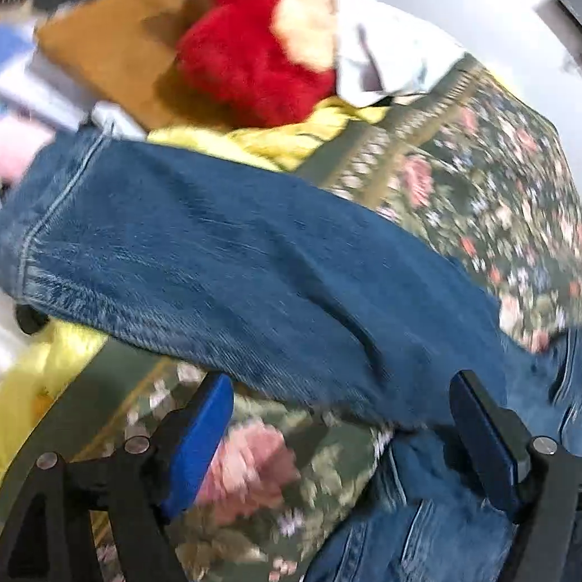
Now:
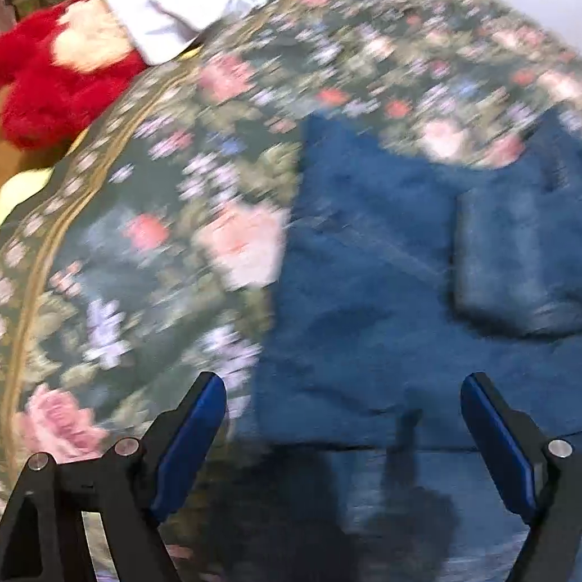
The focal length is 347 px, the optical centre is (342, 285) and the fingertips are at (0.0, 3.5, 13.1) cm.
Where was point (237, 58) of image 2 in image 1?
[428, 169]
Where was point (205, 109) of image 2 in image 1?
[409, 217]
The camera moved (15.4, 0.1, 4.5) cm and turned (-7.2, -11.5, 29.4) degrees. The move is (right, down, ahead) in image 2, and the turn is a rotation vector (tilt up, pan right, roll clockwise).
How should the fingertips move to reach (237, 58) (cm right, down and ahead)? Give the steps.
Match in image 1: (428, 169)
Lens distortion: too large to triangulate
Depth by eye ≈ 23.8 cm
Right of the camera ≈ -8.9 cm
Down from the camera ≈ -19.3 cm
Offset = (right, down, depth) - fingertips = (-8.9, -19.3, 23.8) - (0.0, 3.5, 13.1) = (-8.9, -22.8, 10.7) cm
Between the fingers? no
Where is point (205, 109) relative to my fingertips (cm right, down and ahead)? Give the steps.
Match in image 1: (409, 217)
Lens distortion: too large to triangulate
Depth by eye ≈ 20.2 cm
Right of the camera ≈ -9.4 cm
Down from the camera ≈ -12.0 cm
Offset = (right, down, depth) - fingertips = (-9.4, -12.0, 20.2) - (0.0, 3.5, 13.1) = (-9.4, -15.5, 7.1) cm
Between the fingers? no
